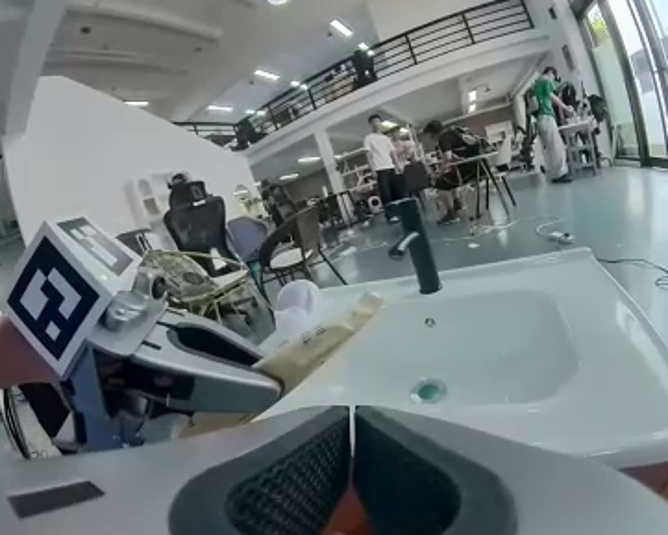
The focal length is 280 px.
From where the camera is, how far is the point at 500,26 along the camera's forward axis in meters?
3.77

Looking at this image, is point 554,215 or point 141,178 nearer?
point 554,215

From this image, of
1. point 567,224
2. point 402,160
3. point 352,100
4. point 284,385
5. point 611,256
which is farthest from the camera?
point 352,100

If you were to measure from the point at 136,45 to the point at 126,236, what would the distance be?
16.559 feet

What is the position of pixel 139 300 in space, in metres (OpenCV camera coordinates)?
(-0.136, 0.023, 0.176)

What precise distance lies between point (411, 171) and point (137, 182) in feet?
12.88

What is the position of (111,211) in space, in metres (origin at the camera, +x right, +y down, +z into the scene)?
(-2.756, -0.684, 2.975)

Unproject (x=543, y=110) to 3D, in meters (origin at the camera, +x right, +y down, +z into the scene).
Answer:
(2.862, -2.207, 2.987)

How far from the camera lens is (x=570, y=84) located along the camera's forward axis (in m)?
3.04

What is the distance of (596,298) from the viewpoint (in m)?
0.29

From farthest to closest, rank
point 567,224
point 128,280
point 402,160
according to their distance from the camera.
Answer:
point 402,160 → point 567,224 → point 128,280

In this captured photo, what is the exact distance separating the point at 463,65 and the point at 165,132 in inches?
219.38

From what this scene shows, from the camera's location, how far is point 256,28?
188.36 inches

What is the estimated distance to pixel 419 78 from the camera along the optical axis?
191.80 inches

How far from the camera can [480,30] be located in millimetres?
4142

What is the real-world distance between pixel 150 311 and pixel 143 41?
23.391 feet

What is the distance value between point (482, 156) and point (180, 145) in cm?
461.0

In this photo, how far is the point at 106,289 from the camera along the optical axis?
0.425ft

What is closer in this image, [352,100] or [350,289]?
[350,289]

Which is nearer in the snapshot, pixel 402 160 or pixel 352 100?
pixel 402 160

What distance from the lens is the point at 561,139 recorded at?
2.94 m

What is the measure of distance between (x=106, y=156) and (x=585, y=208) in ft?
17.72

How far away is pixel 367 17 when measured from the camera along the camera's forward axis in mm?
4812
